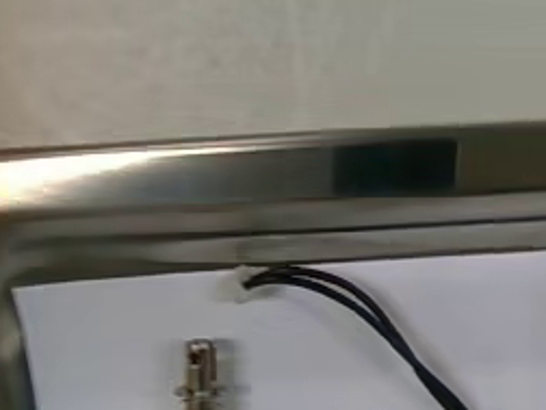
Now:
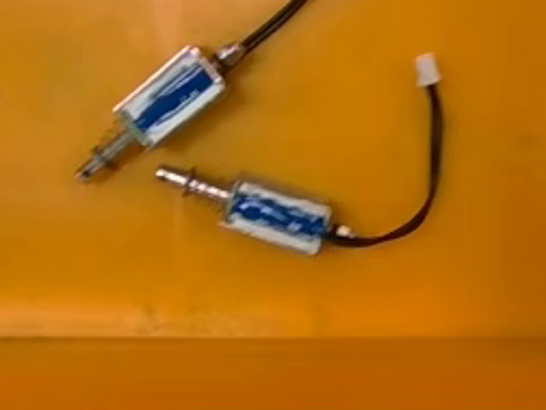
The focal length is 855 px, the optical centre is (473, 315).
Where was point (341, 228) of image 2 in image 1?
out of view
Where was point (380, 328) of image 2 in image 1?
out of view
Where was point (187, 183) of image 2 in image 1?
out of view
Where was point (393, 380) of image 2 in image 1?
out of view
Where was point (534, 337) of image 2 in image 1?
out of view
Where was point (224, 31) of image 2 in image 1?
out of view
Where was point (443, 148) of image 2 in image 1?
out of view
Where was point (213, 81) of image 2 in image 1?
out of view
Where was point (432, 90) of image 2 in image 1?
out of view
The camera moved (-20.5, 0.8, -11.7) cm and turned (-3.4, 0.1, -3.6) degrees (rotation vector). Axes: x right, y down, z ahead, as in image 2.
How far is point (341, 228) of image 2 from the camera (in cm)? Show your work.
Match in image 1: out of view, so can't triangulate
Depth ≈ 26.0 cm
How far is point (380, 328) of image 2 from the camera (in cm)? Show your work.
Match in image 1: out of view, so can't triangulate
Depth ≈ 27.4 cm
